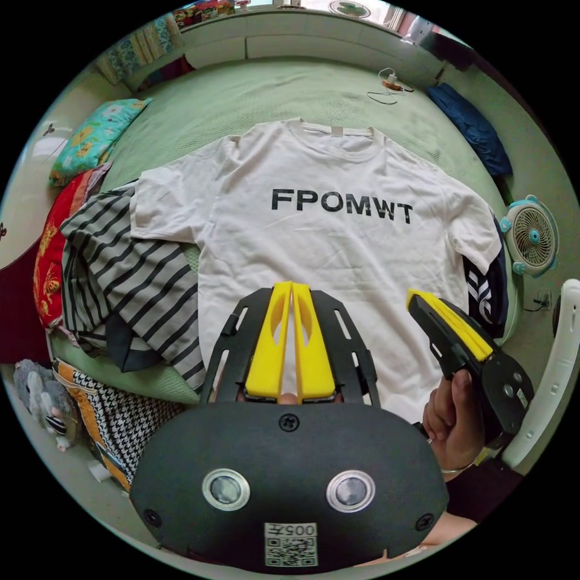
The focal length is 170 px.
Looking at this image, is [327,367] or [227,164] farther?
[227,164]

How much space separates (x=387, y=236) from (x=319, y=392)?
1.071ft

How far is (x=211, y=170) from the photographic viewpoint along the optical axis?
0.287 m

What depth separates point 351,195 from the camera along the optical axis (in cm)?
29.5

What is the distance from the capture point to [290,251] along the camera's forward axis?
0.292m

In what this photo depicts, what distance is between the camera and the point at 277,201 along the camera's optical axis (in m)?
0.294

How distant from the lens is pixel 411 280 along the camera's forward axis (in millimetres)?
288

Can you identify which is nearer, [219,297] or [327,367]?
[327,367]

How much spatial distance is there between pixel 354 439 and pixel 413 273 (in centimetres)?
34.3

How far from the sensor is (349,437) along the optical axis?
0.138 ft

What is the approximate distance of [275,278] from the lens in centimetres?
29.0

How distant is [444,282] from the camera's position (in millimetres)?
282

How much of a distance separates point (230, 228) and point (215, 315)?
160 millimetres

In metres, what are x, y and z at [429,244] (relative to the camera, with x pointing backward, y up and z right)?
(-0.287, 0.105, 0.294)

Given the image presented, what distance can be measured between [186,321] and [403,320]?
406 mm

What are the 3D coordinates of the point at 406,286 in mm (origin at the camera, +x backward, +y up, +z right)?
(-288, 15, 222)

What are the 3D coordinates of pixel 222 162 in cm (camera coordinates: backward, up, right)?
(-28.7, 28.8, -15.5)

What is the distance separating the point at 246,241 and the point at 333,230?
6.27 inches

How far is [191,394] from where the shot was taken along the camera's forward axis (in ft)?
0.964

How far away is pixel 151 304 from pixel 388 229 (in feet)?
1.524

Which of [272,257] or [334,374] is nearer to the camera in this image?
[334,374]
